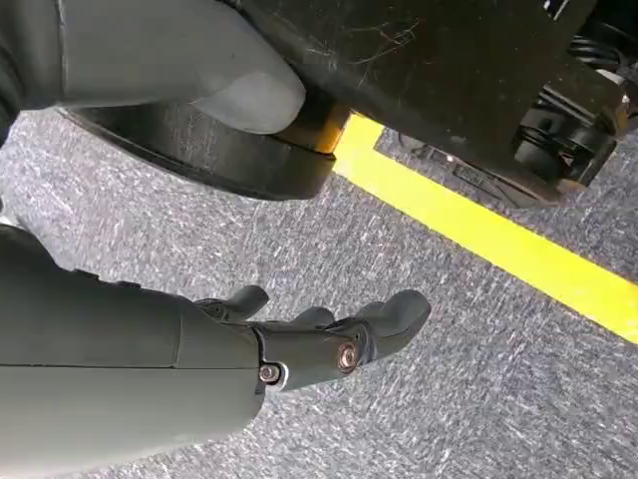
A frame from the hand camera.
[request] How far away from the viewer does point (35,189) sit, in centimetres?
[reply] 62.1 centimetres
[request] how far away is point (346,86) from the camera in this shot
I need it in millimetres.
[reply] 89 millimetres
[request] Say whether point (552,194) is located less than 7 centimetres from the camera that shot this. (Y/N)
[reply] N
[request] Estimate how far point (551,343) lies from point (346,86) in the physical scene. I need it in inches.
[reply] 11.4 inches
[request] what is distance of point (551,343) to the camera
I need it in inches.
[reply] 12.1 inches
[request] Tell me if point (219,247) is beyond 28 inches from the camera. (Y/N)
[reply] N
